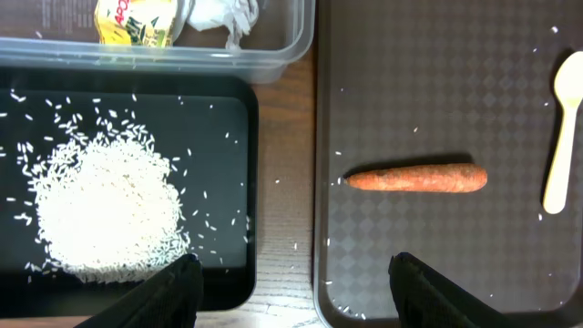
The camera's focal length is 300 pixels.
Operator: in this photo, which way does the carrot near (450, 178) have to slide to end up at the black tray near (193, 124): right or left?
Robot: left
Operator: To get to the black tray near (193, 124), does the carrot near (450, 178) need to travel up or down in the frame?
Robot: up
